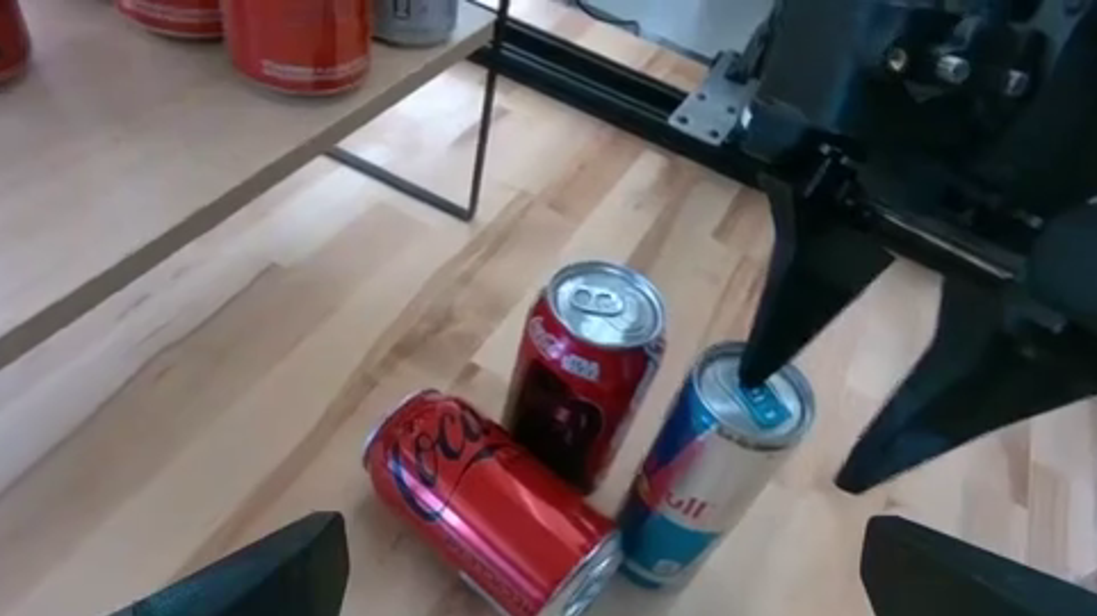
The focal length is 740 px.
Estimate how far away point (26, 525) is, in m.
0.339
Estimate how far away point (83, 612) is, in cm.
32.1
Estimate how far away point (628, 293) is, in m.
0.335
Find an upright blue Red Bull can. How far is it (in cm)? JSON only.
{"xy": [717, 466], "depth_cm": 29.8}
